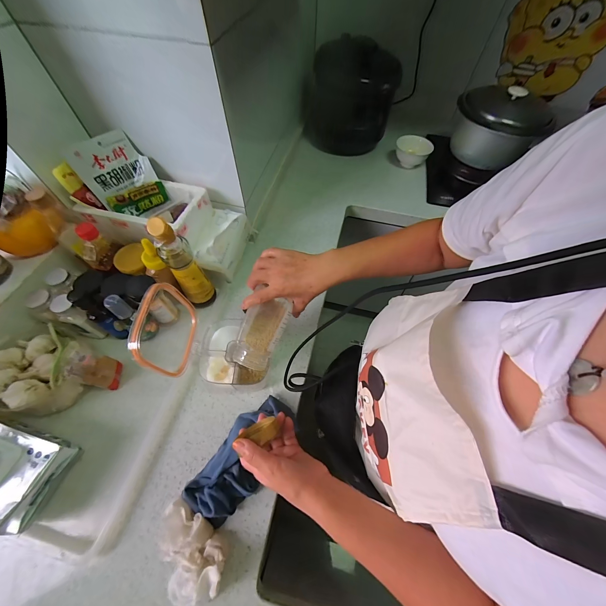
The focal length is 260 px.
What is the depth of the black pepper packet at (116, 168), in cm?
58.7
